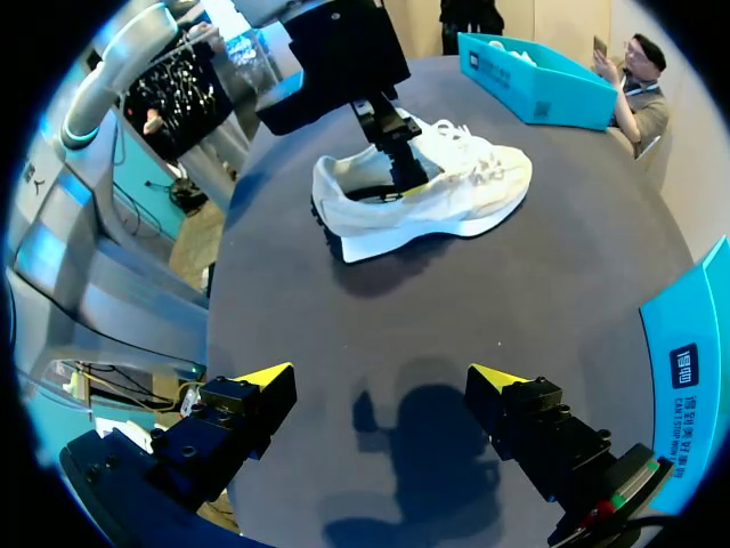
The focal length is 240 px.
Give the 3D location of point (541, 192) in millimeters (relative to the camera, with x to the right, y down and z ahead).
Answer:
(241, -134, 287)

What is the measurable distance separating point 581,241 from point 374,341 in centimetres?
31.0

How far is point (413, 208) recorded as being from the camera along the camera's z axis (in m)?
0.23

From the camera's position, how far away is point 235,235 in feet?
1.22

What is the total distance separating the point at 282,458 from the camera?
0.707 feet

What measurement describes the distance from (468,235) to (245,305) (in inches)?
12.54

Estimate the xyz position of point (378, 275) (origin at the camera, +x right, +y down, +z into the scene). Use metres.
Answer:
(-0.004, -0.006, 0.285)

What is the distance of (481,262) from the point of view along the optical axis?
0.27m

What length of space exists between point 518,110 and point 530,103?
0.05 m

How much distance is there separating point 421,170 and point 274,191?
0.32m

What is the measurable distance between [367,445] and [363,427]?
0.02m

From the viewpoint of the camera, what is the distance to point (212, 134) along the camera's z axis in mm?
804

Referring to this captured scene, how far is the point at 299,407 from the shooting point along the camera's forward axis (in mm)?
240

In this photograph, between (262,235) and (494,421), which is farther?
(262,235)

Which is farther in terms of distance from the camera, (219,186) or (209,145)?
(219,186)

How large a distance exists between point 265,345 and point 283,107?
0.879 ft

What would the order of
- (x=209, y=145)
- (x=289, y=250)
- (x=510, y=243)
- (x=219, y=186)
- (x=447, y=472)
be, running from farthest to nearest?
(x=219, y=186) → (x=209, y=145) → (x=289, y=250) → (x=510, y=243) → (x=447, y=472)

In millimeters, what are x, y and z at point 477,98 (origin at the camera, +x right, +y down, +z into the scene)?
(227, -431, 414)

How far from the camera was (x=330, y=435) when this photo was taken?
222 millimetres

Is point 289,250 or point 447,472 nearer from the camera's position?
point 447,472

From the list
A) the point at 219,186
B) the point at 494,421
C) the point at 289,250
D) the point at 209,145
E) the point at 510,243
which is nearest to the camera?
the point at 494,421

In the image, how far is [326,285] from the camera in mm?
293

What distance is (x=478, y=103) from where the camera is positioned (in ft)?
1.33
